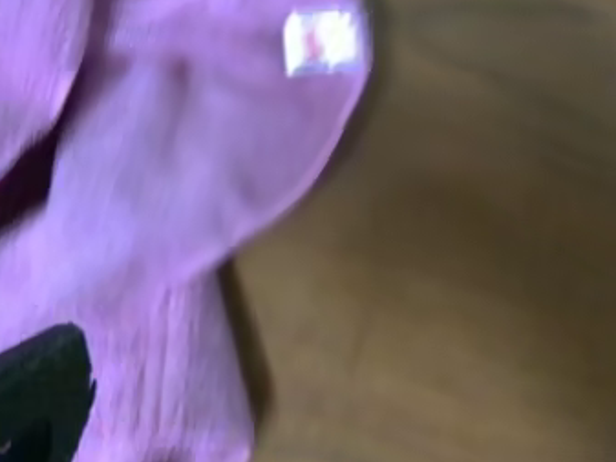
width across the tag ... 1.4 inches
